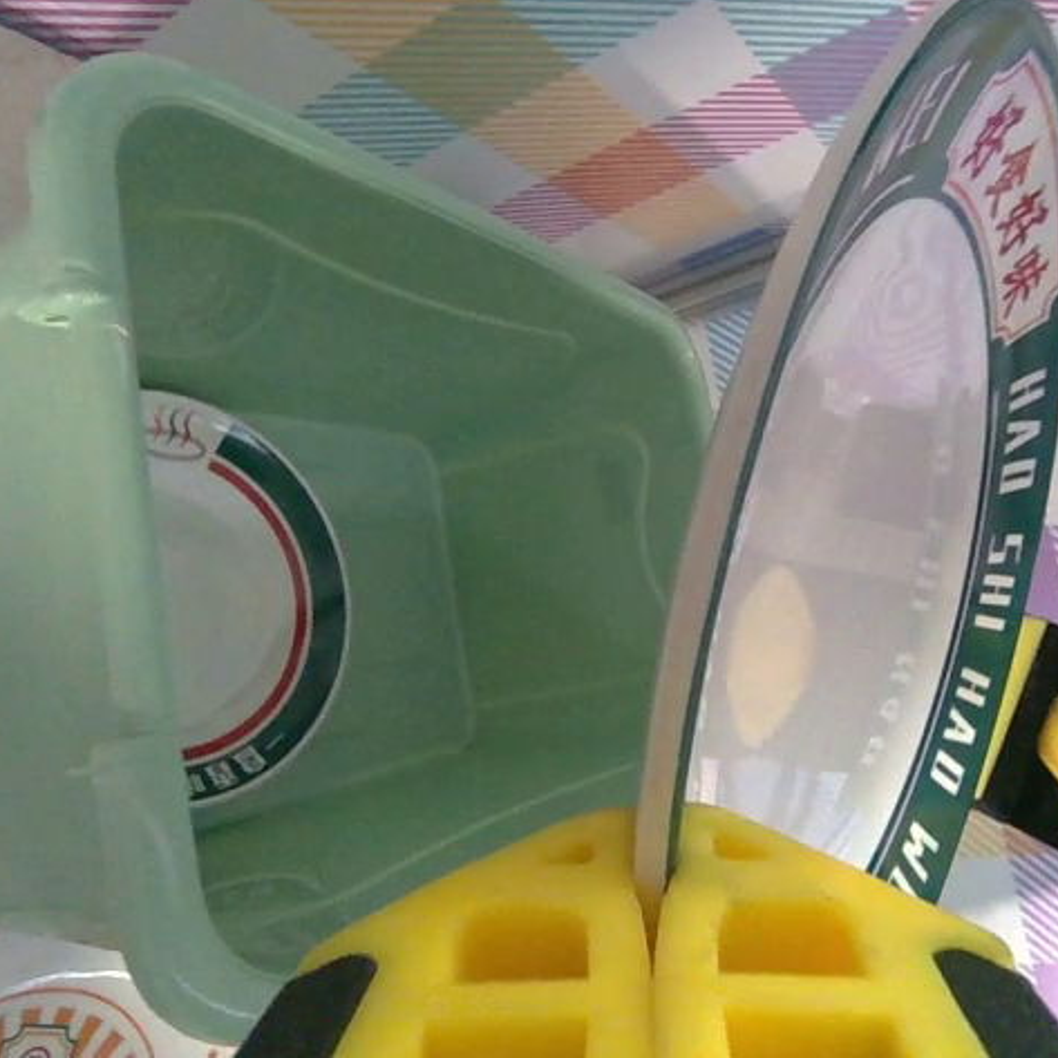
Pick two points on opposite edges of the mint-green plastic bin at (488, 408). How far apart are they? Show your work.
True span ≈ 25.6 cm
Edges: (106, 944), (447, 197)
Span in the image = √((447 - 106)² + (944 - 197)²) = 821 px
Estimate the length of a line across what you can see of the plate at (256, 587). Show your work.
True span ≈ 16.6 cm
Edges: (234, 420), (275, 771)
Span in the image = √((275 - 234)² + (771 - 420)²) = 353 px
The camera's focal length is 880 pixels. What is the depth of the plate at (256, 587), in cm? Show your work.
Depth = focal length · true span / span in the image = 880 · 16.6 / 353 = 41.4 cm
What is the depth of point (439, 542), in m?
0.570
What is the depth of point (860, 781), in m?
0.189
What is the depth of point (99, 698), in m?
0.194
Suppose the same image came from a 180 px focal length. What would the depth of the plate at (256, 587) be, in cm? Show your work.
Depth = focal length · true span / span in the image = 180 · 16.6 / 353 = 8.5 cm
